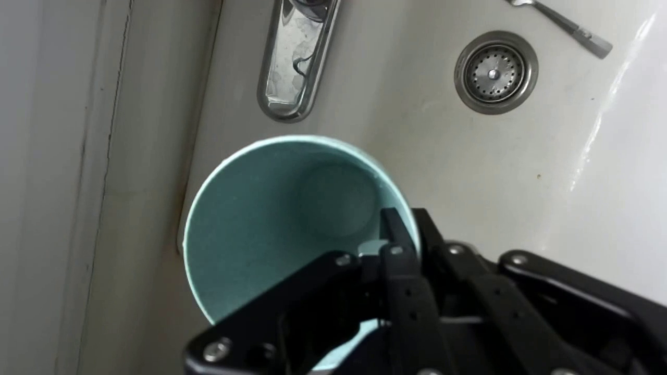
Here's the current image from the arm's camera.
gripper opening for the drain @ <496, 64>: 11 cm
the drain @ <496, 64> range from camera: 55 cm
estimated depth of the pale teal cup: 24 cm
